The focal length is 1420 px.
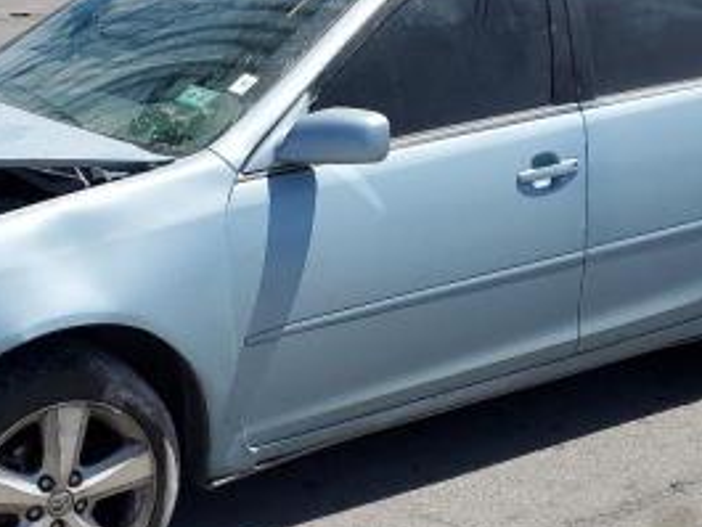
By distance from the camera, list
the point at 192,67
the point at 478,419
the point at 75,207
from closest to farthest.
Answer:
1. the point at 75,207
2. the point at 192,67
3. the point at 478,419

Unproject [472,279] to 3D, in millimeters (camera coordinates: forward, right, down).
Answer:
(4057, 345, 45)

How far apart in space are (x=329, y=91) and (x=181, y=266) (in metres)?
0.68

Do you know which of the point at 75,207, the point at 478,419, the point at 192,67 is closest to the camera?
the point at 75,207

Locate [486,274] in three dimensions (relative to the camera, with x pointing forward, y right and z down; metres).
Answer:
(4.08, 0.38, 0.03)

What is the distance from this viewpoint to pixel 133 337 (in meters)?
3.50

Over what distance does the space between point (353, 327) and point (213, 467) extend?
0.53 meters

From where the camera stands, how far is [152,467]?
356cm

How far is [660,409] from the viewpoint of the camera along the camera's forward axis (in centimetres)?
506

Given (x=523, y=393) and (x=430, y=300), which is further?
(x=523, y=393)

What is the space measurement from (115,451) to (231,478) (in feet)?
1.26

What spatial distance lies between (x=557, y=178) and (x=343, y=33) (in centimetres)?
81

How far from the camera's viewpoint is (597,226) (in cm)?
434

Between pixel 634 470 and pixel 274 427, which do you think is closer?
pixel 274 427

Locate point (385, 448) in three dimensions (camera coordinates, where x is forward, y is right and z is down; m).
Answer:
(4.66, 0.11, 0.61)

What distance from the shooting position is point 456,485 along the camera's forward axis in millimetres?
4391

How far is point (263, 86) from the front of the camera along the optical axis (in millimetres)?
3776

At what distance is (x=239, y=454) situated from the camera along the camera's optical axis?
12.3 feet

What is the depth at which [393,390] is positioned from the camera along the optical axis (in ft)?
13.1

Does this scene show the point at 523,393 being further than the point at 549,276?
Yes

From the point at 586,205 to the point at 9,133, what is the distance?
1.73m

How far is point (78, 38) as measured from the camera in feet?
14.9

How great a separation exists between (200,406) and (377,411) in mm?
591
